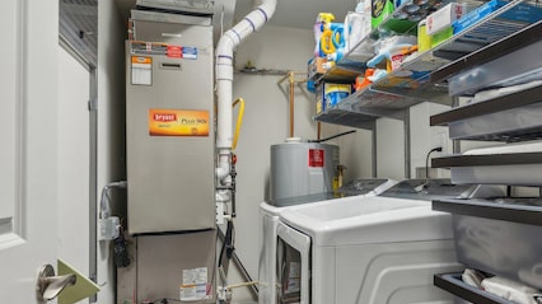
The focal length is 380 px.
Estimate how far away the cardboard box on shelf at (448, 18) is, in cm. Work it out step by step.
Opposite edges: (426, 30), (466, 7)
True size: about 15.4 cm
Size in the image = sqrt((466 - 426)^2 + (30 - 7)^2) = 46 px
Depth = focal length * true size / size in the image = 380 * 15.4 / 46 = 127.2 cm
